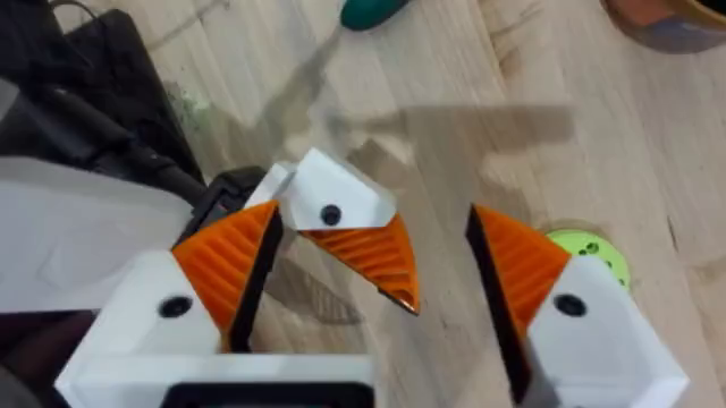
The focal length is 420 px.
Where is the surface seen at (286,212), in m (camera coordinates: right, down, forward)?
(-0.040, 0.007, 0.206)

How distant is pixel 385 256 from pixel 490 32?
0.775 ft

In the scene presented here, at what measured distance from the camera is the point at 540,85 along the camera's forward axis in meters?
0.352

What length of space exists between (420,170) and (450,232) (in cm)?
6.5

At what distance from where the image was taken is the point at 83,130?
0.201m

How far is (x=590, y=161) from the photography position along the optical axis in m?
0.358

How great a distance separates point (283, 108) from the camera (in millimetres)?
382

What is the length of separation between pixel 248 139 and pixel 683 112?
14.82 inches

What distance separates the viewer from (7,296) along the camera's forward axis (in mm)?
146

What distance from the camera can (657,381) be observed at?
9.5 cm

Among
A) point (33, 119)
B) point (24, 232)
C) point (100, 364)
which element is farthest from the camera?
point (33, 119)

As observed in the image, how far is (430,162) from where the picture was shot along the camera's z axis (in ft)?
1.228

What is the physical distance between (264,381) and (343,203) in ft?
0.383

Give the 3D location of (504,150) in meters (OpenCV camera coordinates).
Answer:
(0.120, -0.042, 0.365)

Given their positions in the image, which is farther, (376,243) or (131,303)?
(376,243)

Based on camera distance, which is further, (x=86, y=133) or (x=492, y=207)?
(x=492, y=207)

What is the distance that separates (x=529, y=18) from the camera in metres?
0.344

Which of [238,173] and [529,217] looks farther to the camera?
[529,217]

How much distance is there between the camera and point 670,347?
37.9 centimetres

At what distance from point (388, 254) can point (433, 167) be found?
176 millimetres

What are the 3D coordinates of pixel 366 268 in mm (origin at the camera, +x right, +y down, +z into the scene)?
(-1, 37, 218)

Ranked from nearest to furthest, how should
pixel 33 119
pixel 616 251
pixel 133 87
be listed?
1. pixel 33 119
2. pixel 616 251
3. pixel 133 87
